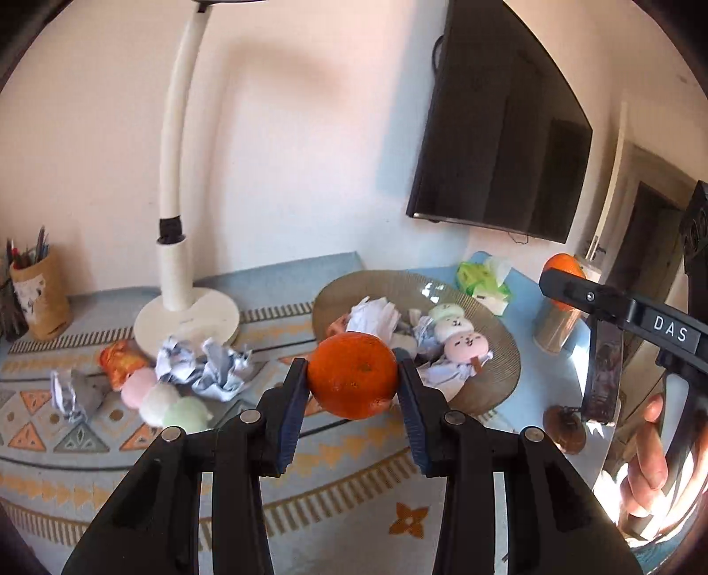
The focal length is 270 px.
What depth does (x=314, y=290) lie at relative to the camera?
47.1cm

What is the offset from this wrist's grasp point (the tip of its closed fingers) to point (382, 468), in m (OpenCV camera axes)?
(0.031, 0.131, 0.092)

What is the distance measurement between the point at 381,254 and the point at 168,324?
1.406ft

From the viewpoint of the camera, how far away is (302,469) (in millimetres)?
209

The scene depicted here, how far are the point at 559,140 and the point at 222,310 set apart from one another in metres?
0.947

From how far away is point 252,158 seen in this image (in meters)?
0.348

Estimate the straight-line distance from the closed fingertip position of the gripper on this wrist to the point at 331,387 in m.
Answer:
0.030

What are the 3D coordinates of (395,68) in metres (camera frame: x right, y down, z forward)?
(0.079, -0.402, 0.352)

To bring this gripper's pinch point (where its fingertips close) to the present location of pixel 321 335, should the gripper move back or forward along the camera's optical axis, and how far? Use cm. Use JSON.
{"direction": "forward", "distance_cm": 16.1}

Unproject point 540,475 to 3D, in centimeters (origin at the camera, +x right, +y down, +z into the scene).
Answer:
(4.8, 4.5, 4.5)

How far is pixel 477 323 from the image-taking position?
0.377 metres

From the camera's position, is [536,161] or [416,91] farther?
[536,161]

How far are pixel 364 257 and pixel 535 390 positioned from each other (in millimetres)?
410

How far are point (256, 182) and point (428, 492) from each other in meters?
0.454

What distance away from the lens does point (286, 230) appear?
0.442m

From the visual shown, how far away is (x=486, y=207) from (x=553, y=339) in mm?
304

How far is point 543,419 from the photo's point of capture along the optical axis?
28.9cm

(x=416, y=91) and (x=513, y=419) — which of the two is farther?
(x=416, y=91)

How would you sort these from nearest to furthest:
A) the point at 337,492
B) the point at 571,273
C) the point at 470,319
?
the point at 571,273, the point at 337,492, the point at 470,319

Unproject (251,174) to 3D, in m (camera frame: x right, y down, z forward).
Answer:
(-0.150, -0.182, 0.362)

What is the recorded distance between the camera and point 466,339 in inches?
11.61

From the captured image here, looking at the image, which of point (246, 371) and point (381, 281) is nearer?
point (246, 371)

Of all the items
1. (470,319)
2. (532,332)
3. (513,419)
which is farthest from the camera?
(532,332)

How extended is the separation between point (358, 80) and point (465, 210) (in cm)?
30.7

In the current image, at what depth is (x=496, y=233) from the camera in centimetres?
74.0

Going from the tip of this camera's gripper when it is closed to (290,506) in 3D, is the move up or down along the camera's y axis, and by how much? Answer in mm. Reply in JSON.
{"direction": "down", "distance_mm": 142}

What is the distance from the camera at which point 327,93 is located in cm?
33.9
